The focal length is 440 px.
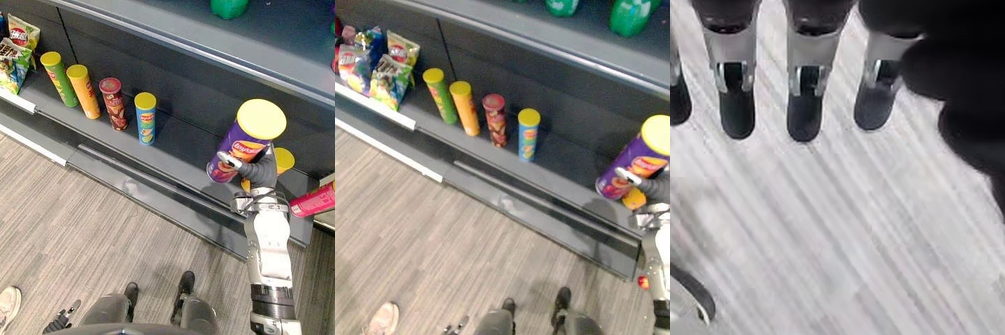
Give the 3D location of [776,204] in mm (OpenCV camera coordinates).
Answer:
(-79, 47, 570)

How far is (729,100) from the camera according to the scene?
0.173 m

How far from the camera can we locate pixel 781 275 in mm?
558

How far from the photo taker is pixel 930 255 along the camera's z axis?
2.015ft

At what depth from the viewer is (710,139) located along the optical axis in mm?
559

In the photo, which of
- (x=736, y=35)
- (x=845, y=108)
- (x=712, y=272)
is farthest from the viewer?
(x=845, y=108)

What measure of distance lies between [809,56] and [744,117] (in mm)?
44

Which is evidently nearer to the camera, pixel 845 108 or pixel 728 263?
pixel 728 263

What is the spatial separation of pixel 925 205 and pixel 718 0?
1.800 ft

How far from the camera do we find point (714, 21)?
12.2 cm

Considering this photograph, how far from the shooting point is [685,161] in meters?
0.547

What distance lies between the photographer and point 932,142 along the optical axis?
63.7cm

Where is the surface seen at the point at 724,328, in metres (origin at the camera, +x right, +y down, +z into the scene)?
(-0.142, 0.203, 0.529)

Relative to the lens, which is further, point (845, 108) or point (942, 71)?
point (845, 108)

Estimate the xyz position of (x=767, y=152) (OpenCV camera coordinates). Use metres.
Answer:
(-0.091, -0.018, 0.576)

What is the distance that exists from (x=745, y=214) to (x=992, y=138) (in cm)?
51.3

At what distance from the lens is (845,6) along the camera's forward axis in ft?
0.391

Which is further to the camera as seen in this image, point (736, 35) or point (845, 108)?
point (845, 108)

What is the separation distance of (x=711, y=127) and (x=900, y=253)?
11.77 inches

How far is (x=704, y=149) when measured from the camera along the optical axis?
1.821 ft

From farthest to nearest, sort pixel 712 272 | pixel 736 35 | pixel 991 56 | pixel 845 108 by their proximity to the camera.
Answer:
pixel 845 108
pixel 712 272
pixel 736 35
pixel 991 56

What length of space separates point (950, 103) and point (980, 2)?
0.62 inches

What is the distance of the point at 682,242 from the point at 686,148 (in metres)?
0.118
